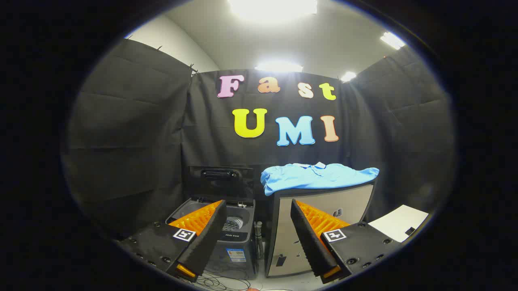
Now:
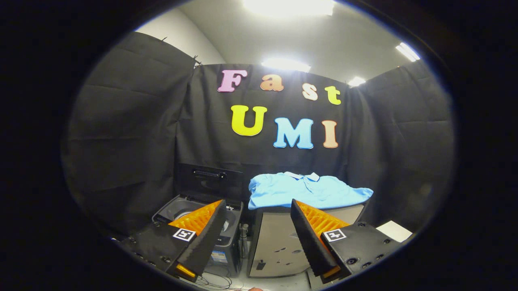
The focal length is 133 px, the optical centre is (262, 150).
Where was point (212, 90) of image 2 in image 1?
[212, 96]
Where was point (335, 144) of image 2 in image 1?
[336, 138]
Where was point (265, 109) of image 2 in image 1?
[265, 110]
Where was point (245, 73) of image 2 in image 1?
[242, 78]
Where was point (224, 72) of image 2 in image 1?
[221, 78]
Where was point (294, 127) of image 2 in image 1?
[294, 125]
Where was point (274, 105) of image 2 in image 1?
[274, 106]
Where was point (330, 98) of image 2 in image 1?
[325, 95]
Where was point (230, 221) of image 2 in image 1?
[245, 218]
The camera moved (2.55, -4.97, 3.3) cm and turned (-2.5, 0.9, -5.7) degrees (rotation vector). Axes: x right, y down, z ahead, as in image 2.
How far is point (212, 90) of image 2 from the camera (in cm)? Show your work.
Same point in image 1: (212, 96)
Lens distortion: too large to triangulate
Estimated depth ≈ 104.6 cm
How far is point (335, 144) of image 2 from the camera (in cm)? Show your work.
Same point in image 1: (336, 138)
Lens distortion: too large to triangulate
Estimated depth ≈ 110.2 cm
